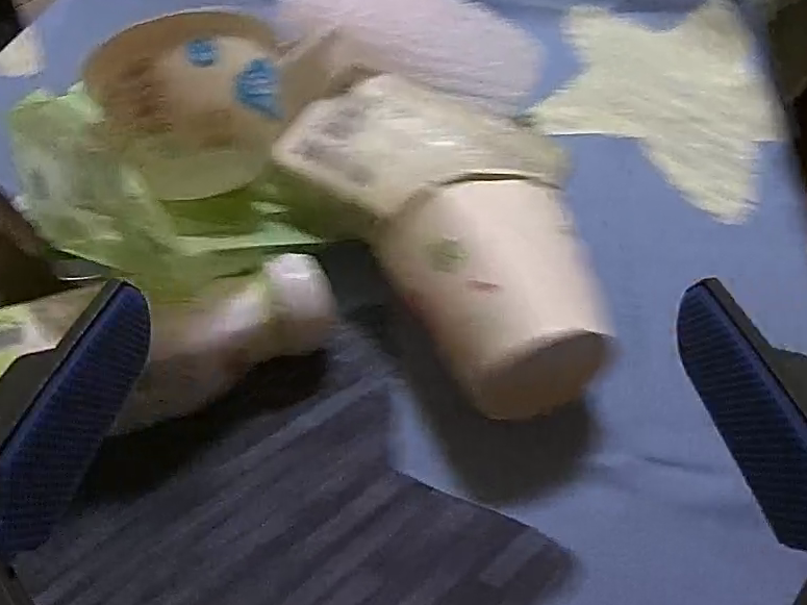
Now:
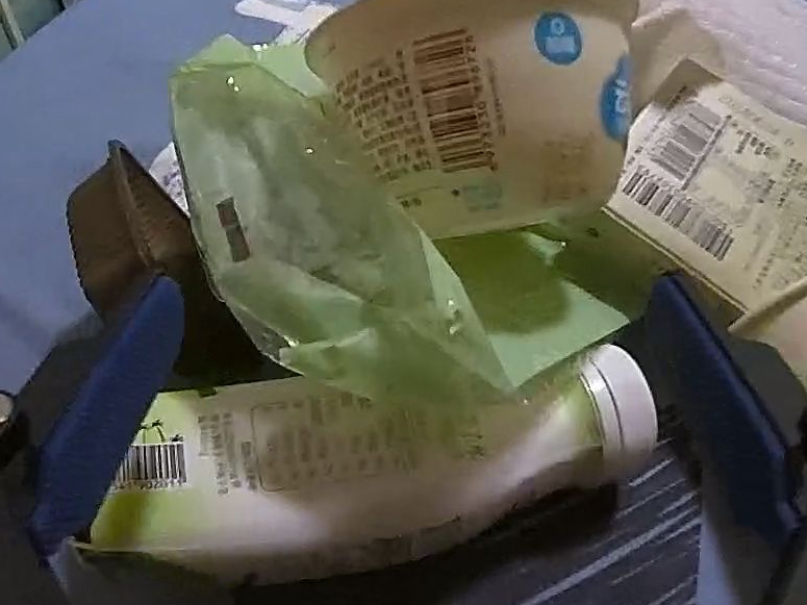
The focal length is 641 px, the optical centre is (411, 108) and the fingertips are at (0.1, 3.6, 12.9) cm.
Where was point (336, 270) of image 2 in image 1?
[97, 206]
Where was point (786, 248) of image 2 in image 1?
[416, 172]
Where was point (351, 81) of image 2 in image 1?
[100, 99]
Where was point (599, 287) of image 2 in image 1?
[307, 226]
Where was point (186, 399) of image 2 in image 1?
[26, 304]
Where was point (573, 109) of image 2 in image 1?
[215, 92]
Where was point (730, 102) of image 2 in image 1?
[384, 86]
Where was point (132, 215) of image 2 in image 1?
out of view
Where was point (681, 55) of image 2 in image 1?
[345, 61]
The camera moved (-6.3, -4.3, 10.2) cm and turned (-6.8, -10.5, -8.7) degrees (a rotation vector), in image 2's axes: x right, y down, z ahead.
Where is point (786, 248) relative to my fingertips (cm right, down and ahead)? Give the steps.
Match in image 1: (416, 172)
Lens distortion: too large to triangulate
Depth ~ 17.0 cm
Right of the camera ~ 11.6 cm
Down from the camera ~ 4.3 cm
Offset = (right, down, depth) - fingertips = (11.6, 4.3, 17.0) - (0.1, 3.6, 12.9) = (11.5, 0.7, 4.1) cm
Would the fingertips close on that exact spot? no
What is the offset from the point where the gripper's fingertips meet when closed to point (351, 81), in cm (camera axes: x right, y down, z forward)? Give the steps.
Match in image 1: (100, 99)
Lens distortion: too large to triangulate
Depth ~ 14.9 cm
Right of the camera = (x - centre x) * depth / focal length = (351 - 411) * 14.9 / 641 = -1.4 cm
Down from the camera = (y - centre y) * depth / focal length = (81 - 108) * 14.9 / 641 = -0.6 cm
Offset = (right, down, depth) - fingertips = (-1.4, -0.6, 14.9) - (0.1, 3.6, 12.9) = (-1.5, -4.2, 2.0) cm
Would the fingertips close on that exact spot? no
